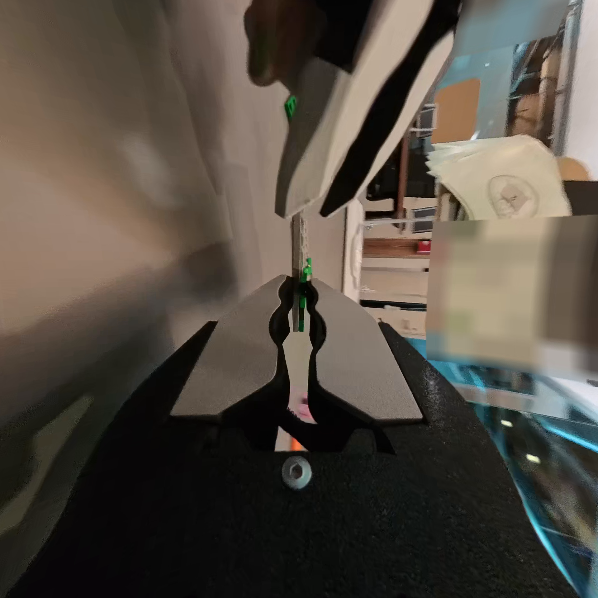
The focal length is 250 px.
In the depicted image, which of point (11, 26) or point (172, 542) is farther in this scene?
point (11, 26)

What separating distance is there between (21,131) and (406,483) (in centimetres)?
12.6

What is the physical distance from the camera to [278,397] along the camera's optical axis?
0.232 ft

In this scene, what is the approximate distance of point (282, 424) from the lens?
5.67 inches

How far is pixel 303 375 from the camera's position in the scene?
292 mm

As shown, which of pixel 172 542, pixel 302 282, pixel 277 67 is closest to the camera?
pixel 172 542

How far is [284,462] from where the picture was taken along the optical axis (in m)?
0.051

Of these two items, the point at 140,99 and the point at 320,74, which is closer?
the point at 320,74

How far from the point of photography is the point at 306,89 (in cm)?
7.9

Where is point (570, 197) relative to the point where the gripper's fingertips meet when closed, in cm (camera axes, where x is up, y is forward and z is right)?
(15.7, 26.8, 44.5)

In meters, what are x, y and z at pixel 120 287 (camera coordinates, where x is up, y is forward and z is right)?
(0.004, 0.094, -0.067)

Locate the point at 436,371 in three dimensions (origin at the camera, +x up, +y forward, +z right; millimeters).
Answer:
(-22, 75, 41)

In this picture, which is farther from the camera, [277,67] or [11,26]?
[277,67]

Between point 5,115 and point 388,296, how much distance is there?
3.994 meters

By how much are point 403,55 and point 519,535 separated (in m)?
0.132

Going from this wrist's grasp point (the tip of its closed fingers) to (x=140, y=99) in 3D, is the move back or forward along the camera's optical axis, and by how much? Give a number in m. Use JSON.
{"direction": "back", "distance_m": 0.048}

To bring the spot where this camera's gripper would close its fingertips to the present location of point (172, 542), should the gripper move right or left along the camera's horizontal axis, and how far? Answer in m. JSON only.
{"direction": "left", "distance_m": 0.021}

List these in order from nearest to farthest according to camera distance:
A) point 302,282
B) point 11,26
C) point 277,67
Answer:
point 11,26 → point 277,67 → point 302,282

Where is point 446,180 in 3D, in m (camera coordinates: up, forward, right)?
(0.174, 0.370, 0.218)

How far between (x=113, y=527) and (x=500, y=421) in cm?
592.7

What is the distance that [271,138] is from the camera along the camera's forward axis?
18.8cm

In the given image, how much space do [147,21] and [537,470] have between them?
19.001 ft

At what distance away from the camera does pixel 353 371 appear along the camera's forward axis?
75 millimetres

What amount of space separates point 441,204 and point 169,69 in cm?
44.2

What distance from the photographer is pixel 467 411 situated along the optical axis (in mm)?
65

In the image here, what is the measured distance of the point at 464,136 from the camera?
1555 mm

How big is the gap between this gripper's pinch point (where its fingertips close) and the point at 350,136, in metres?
0.074
